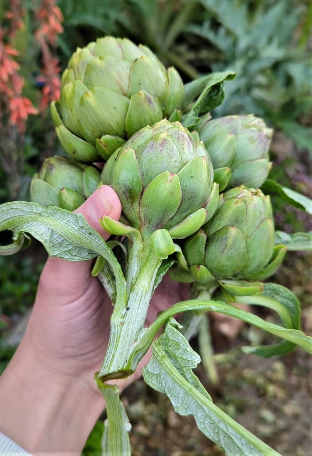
Along the camera's viewing axis, the artichoke at <112, 97> is 32.7 centimeters out.
Weighing the spot at <148, 63> against the spot at <183, 388> for camera distance, the nearer is the spot at <183, 388>.
Along the camera's viewing axis, the thick green stem at <131, 311> is 30.8 centimeters out.
From the viewpoint of this photo, the spot at <156, 196> is 29.9 centimeters away.
Along the camera's viewing axis, the spot at <136, 154> is 30.5 centimeters out.
